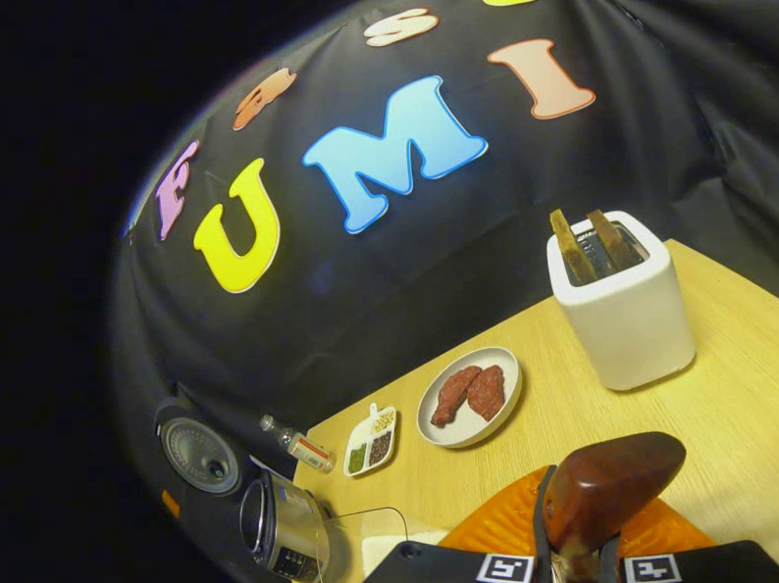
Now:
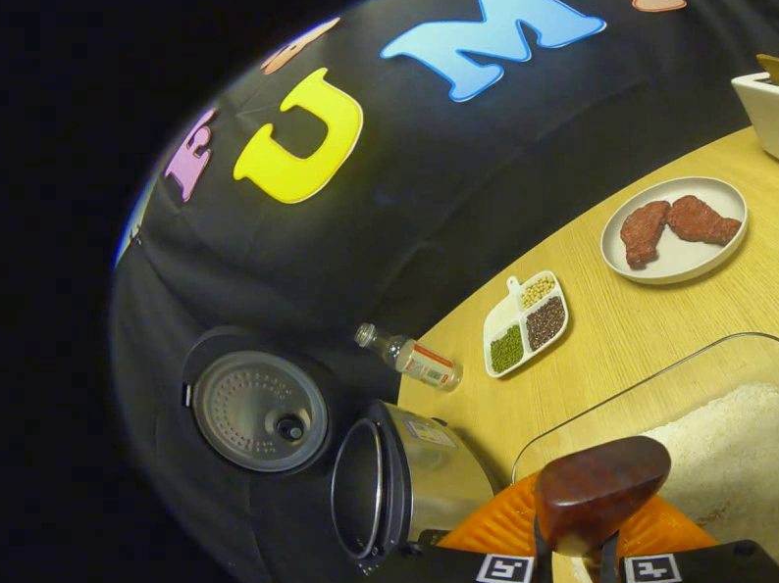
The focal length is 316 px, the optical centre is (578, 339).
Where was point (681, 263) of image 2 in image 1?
[462, 430]
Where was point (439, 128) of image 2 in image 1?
[334, 257]
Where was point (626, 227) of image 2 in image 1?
[444, 388]
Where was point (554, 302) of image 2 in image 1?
[388, 435]
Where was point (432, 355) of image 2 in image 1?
[312, 447]
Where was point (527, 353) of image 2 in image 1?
[365, 466]
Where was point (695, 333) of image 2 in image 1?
[449, 488]
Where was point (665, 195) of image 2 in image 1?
[482, 361]
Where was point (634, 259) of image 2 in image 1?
[435, 420]
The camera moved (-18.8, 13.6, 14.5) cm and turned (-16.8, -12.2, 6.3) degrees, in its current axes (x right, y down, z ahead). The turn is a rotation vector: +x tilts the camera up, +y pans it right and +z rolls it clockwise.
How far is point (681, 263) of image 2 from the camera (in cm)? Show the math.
Same point in image 1: (462, 430)
Lens distortion: too large to triangulate
Depth by eye ≈ 35.5 cm
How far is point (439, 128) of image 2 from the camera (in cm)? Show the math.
Same point in image 1: (334, 257)
Lens distortion: too large to triangulate
Depth by eye ≈ 41.6 cm
